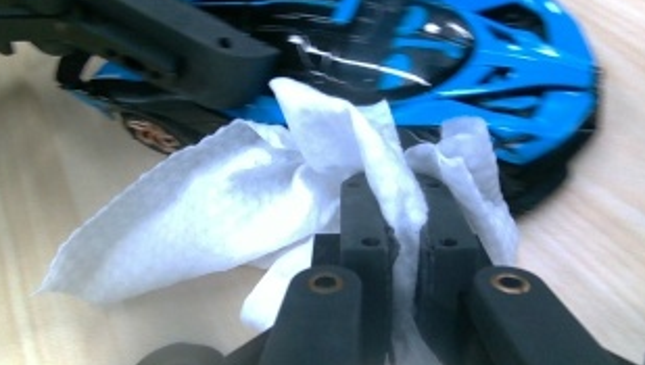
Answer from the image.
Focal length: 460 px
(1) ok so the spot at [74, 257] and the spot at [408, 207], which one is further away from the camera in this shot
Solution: spot at [74, 257]
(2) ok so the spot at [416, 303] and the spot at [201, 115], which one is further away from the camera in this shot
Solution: spot at [201, 115]
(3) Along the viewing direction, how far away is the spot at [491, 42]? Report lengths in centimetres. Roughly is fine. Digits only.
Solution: 11
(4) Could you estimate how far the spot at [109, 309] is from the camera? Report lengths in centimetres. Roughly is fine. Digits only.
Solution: 13
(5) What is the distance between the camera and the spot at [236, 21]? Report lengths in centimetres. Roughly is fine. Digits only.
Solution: 13
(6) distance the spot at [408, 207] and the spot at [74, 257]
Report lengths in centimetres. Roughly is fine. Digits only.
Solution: 8
